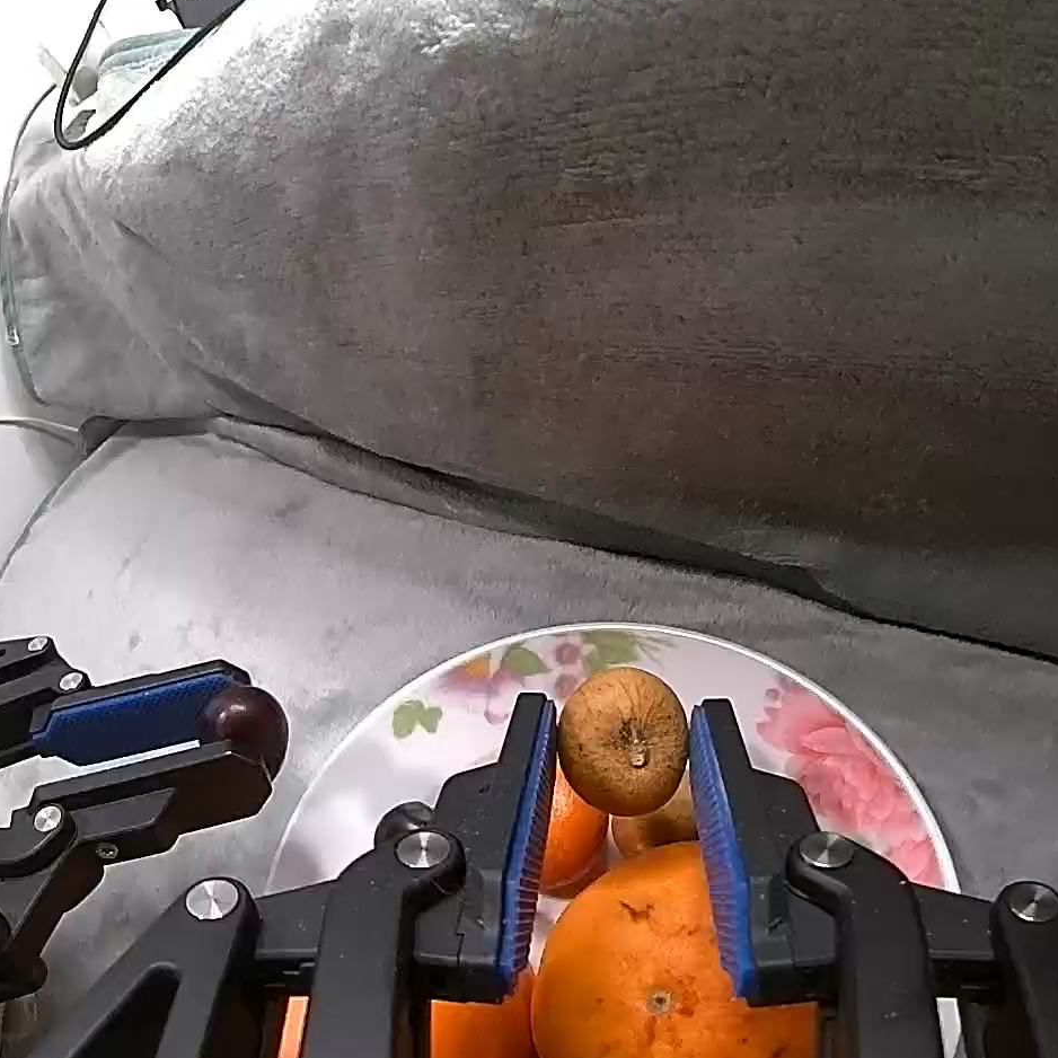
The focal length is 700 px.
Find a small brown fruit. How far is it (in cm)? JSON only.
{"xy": [623, 756], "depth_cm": 11.6}
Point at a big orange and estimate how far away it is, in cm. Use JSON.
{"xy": [679, 1026], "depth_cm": 9.9}
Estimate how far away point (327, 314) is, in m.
0.184
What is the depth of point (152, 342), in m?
0.312
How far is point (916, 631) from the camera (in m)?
0.195
